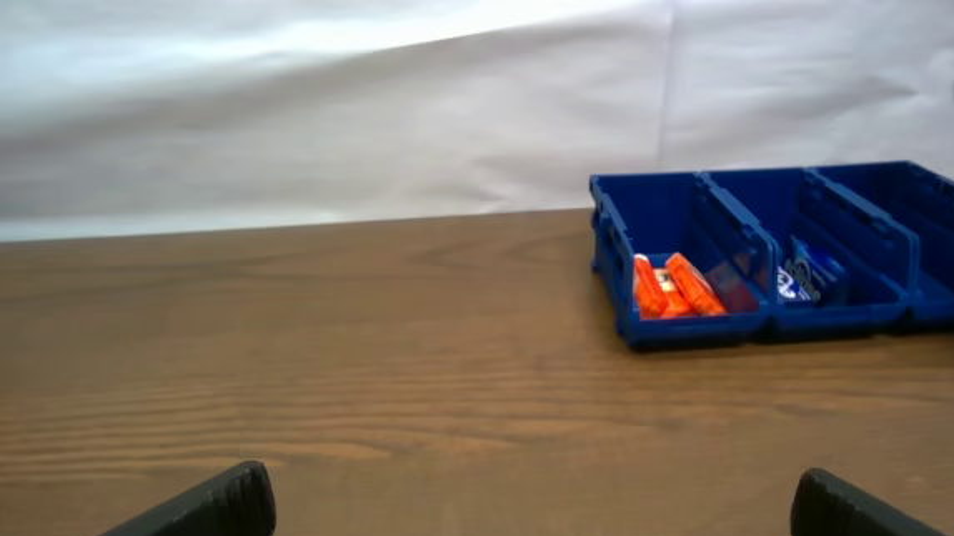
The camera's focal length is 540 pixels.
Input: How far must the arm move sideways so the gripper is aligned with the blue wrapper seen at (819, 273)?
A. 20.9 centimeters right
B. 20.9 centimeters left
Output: A.
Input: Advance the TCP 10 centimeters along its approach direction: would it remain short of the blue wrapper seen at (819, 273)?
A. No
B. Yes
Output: B.
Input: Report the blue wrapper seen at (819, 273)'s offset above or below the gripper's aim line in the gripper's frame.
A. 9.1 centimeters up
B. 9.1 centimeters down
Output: B.
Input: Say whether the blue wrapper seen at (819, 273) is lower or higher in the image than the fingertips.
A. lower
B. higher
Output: B.
